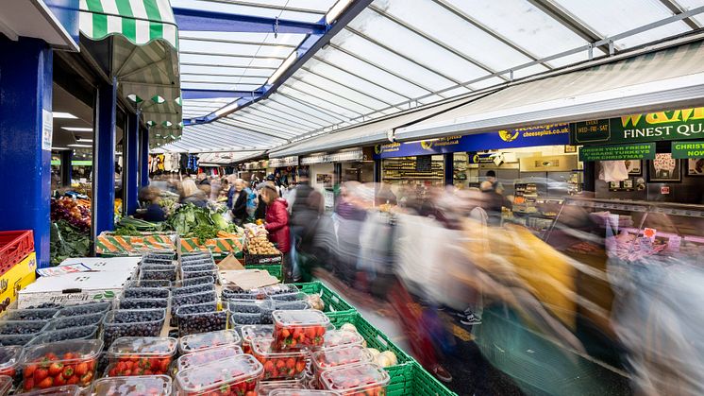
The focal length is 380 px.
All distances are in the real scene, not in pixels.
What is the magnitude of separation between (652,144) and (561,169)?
5402 mm

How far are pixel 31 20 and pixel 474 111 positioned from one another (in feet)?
16.7

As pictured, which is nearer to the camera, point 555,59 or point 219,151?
point 555,59

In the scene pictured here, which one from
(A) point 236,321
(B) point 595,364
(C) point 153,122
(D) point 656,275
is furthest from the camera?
(C) point 153,122

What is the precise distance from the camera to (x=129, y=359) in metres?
1.52

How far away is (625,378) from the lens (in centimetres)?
374

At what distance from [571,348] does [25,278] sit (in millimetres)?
4692

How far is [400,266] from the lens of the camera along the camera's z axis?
441 centimetres

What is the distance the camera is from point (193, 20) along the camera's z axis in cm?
595

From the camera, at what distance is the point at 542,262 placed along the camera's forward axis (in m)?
3.74

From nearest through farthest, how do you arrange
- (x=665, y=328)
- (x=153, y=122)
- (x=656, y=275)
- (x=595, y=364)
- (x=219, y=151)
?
(x=665, y=328) < (x=656, y=275) < (x=595, y=364) < (x=153, y=122) < (x=219, y=151)

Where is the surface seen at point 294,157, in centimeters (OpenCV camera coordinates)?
(-251, -179, 1695)

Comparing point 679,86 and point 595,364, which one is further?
point 595,364

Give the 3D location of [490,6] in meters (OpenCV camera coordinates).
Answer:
(1.75, -2.42, 4.86)

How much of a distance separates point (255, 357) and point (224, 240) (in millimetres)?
3289

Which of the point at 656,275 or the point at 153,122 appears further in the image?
the point at 153,122

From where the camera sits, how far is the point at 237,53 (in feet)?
26.3

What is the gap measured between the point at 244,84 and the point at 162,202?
4105mm

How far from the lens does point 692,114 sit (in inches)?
183

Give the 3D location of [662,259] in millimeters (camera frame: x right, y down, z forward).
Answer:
(2884, 569, 3570)

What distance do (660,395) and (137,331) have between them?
3.16 m

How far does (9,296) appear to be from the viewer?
2.32 meters

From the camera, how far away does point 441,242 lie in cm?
400
